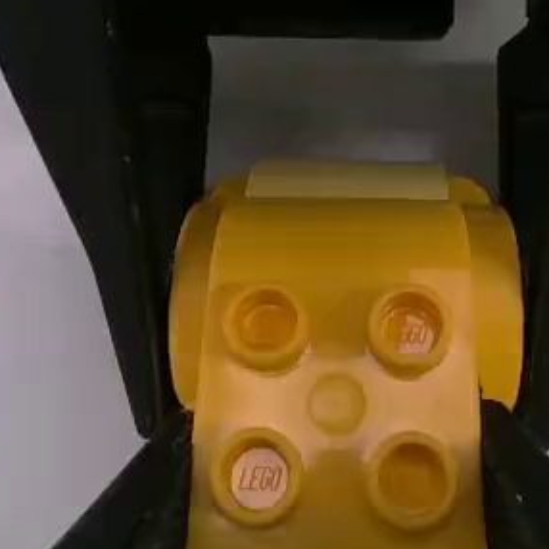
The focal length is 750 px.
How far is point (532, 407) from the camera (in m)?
0.116
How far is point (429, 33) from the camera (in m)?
0.148
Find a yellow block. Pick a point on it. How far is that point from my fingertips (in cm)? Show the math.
Where the fingertips would meet: pixel (337, 448), depth ≈ 9.5 cm
Yellow block: pixel (344, 323), depth ≈ 8.7 cm
Forward = object depth − fingertip depth = 8.7 − 9.5 = -0.8 cm
Right of the fingertips ≈ 0.1 cm
Down from the fingertips ≈ -1.7 cm
Total distance = √(forward² + right² + down²) = √((-0.8)² + 0.1² + (-1.7)²) = 1.9 cm
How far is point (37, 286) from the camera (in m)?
0.150
